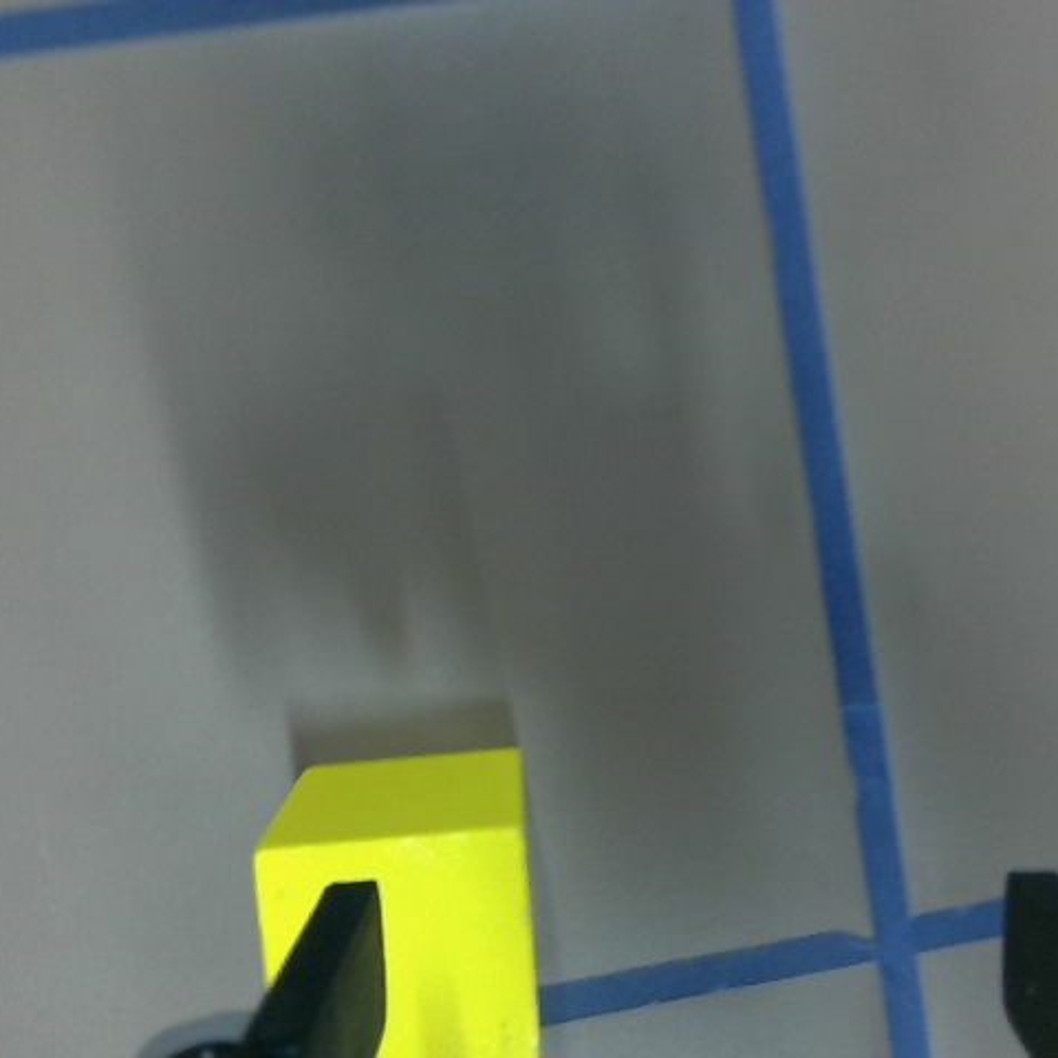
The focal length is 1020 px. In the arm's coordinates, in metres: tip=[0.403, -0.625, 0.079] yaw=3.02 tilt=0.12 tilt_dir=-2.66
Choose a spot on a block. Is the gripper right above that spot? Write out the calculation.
Block: at (402, 873)
Spot straight below the gripper: (627, 761)
Offset right in the picture: about -0.048 m
Offset up in the picture: about -0.006 m
Picture right, in the arm's axes = (cos(yaw), sin(yaw)) = (cos(3.02), sin(3.02)) = (-0.993, 0.121)
Picture up, in the arm's axes = (-sin(yaw), cos(yaw)) = (-0.121, -0.993)
Move = offset right * picture right + offset up * picture up = -0.048 * (-0.993, 0.121) + (-0.006) * (-0.121, -0.993) = (0.048, 0.000) m
Target = tip + move = (0.403, -0.625) + (0.048, 0.000) = (0.451, -0.625) m
Distance to move = sqrt(0.048^2 + 0.000^2) = 0.048 m
Lined up (within 0.02 m)? 0.048 >= 0.02, so no
